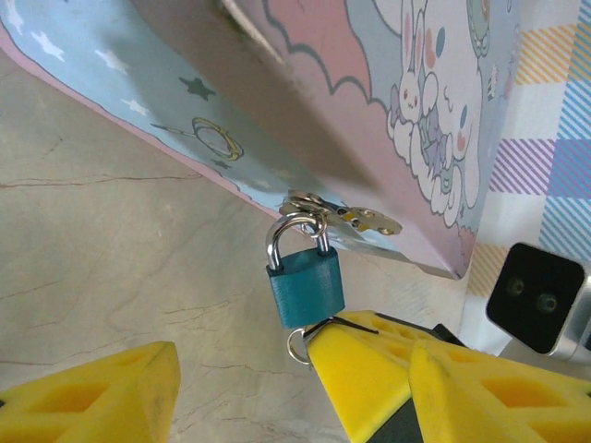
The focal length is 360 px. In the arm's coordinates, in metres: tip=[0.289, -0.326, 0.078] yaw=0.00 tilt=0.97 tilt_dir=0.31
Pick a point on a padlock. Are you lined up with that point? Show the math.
Padlock: pixel (307, 282)
Where the gripper would land, going straight down: (158, 305)
Gap right in the image ≈ 0.028 m
Gap up in the image ≈ 0.009 m
Image right, in the arm's axes = (cos(yaw), sin(yaw)) = (cos(0.00), sin(0.00)) = (1.000, 0.000)
Image up, in the arm's axes = (-sin(yaw), cos(yaw)) = (0.000, 1.000)
Move = gap right * image right + gap up * image up = 0.028 * (1.000, 0.000) + 0.009 * (0.000, 1.000) = (0.028, 0.009) m
Goal = tip + move = (0.289, -0.326) + (0.028, 0.009) = (0.317, -0.317) m
Distance to move = sqrt(0.028^2 + 0.009^2) = 0.029 m
Lined up (within 0.02 m)? 0.029 >= 0.02, so no
